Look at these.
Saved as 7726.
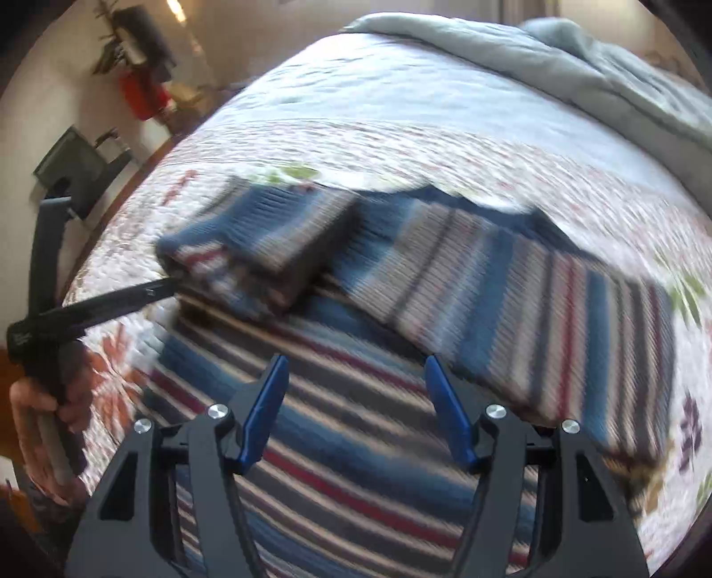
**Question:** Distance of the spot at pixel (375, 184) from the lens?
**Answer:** 0.33 meters

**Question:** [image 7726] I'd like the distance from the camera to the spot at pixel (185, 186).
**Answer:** 0.43 meters

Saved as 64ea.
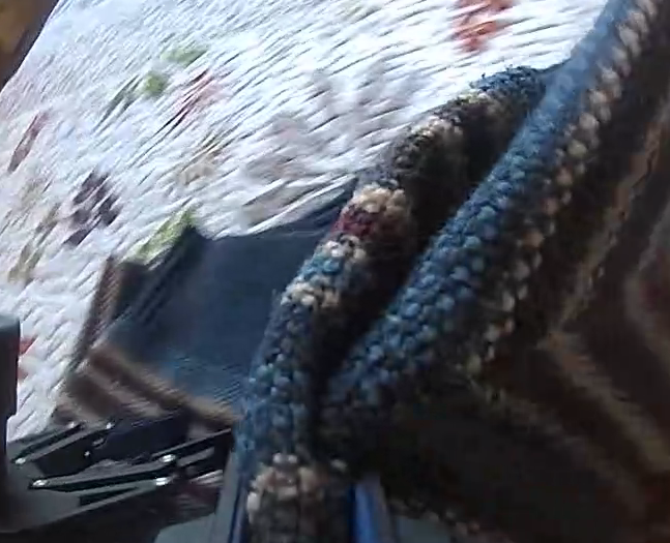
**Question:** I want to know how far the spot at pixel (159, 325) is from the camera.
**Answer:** 0.41 meters

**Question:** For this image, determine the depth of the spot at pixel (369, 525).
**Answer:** 0.09 meters

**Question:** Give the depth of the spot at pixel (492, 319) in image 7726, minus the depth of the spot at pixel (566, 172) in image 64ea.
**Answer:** 0.08 meters

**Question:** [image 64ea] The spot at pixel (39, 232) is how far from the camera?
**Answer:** 0.62 meters

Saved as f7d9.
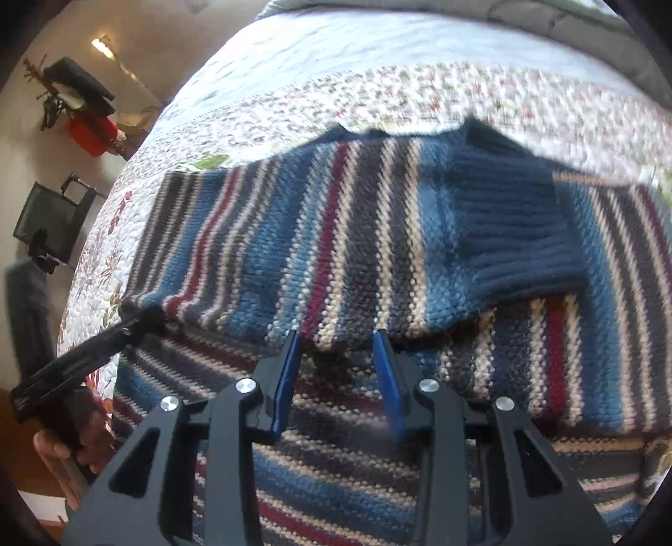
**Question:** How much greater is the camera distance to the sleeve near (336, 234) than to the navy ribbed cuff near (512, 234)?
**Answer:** 0.03 meters

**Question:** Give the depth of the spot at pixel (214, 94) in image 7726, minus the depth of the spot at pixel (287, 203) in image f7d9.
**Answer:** 1.45 meters

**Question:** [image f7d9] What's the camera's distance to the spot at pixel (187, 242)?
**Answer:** 0.20 meters

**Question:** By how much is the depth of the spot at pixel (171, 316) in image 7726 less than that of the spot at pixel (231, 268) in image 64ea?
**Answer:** 0.13 meters

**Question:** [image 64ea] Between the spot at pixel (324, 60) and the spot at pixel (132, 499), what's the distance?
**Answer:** 0.38 meters

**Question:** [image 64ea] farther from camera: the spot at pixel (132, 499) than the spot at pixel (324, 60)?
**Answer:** no

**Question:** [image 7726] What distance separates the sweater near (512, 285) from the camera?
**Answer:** 0.20 meters

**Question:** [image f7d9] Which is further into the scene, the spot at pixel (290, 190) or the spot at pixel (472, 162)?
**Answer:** the spot at pixel (290, 190)

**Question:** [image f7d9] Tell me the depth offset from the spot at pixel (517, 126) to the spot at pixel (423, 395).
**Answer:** -0.09 meters

